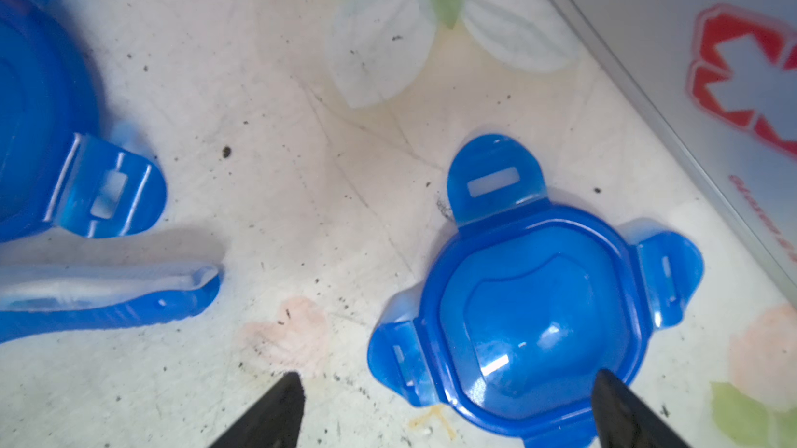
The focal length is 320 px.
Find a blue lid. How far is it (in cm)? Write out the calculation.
Pixel: (546, 303)
Endpoints: (481, 427), (581, 210)
Apparent size = √((581 - 481)² + (427 - 210)²) = 239 px
Actual size ≈ 8.7 cm
Distance from the camera = focal length · actual size / apparent size = 320 · 8.7 / 239 = 11.6 cm
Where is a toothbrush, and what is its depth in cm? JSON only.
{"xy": [169, 300], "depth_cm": 11.3}
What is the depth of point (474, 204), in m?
0.119
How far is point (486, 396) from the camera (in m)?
0.128
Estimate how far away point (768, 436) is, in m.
0.142
